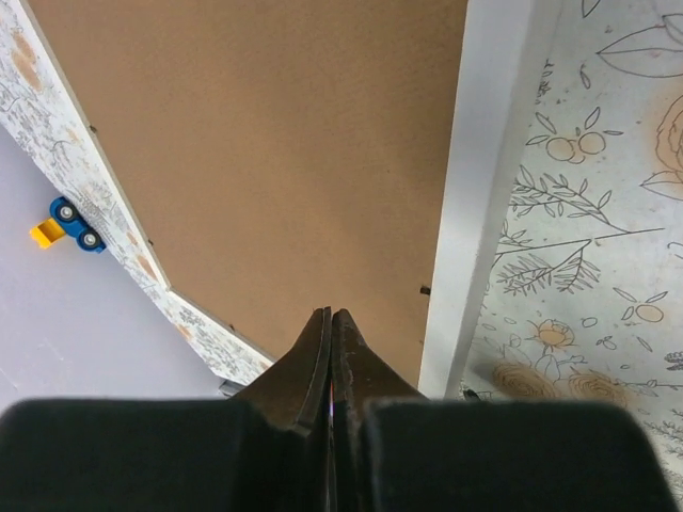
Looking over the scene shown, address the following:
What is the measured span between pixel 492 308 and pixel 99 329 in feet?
2.225

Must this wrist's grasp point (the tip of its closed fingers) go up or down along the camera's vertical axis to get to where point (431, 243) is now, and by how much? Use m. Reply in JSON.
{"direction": "up", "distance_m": 0.026}

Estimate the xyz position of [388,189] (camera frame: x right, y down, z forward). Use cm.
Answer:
(2.1, -3.0, 20.7)

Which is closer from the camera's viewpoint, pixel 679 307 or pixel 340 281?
pixel 679 307

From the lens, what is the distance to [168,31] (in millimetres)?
234

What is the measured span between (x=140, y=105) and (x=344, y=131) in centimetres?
16.8

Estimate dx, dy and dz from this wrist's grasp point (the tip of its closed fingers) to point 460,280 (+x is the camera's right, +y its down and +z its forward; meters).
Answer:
(0.056, -0.009, 0.058)

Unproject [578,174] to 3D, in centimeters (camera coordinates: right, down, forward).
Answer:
(8.4, -2.9, 16.5)

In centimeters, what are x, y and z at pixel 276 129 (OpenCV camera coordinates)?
(-3.2, -6.3, 22.9)

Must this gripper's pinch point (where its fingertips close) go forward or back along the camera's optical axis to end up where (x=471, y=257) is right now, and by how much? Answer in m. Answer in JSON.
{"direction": "forward", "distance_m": 0.045}

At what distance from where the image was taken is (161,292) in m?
0.656

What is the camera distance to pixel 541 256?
19.8 centimetres

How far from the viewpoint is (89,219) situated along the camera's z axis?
2.129ft

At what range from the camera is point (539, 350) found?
0.774 feet

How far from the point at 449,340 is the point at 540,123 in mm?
125

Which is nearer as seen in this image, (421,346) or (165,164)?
(421,346)

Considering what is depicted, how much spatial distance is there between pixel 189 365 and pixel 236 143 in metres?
0.642

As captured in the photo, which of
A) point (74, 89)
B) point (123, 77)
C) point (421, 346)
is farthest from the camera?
point (74, 89)

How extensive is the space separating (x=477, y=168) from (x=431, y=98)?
0.030 meters

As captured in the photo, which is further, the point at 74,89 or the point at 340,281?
the point at 74,89

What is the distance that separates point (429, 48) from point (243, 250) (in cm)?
21.9

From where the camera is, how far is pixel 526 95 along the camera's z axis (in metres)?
0.145

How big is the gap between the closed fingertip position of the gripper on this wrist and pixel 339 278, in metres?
0.131

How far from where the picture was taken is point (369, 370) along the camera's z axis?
9.2 centimetres

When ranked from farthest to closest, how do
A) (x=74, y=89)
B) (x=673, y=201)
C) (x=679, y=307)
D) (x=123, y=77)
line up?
(x=74, y=89) > (x=123, y=77) > (x=679, y=307) > (x=673, y=201)

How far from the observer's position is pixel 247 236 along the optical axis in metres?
0.320

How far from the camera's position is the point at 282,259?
0.311m
